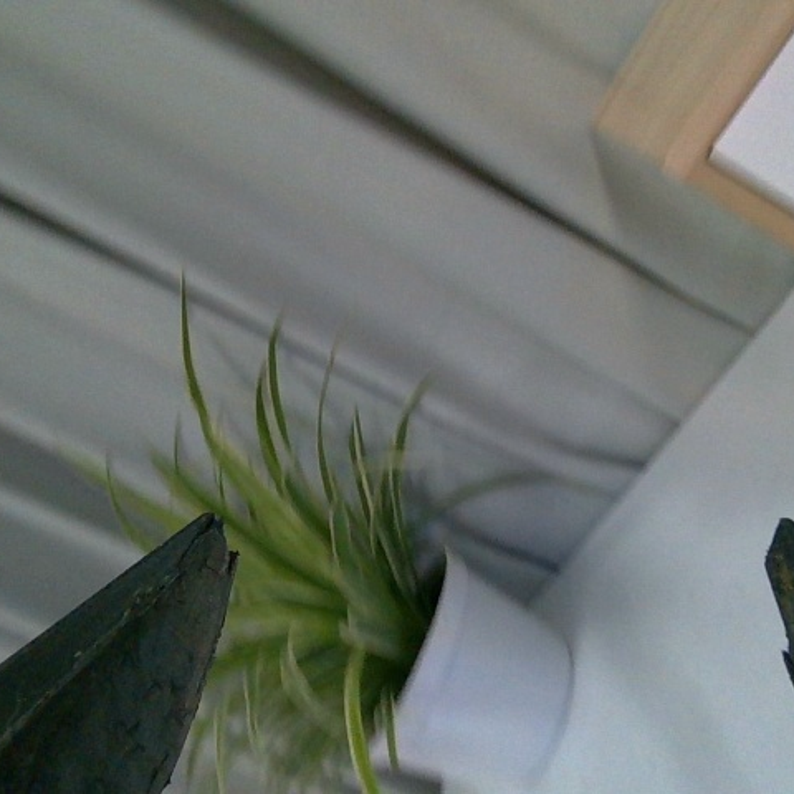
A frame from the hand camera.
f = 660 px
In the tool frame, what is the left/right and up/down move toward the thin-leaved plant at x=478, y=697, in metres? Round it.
0.03 meters to the right, 0.37 meters down
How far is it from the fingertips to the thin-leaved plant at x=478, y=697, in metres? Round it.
0.44 meters
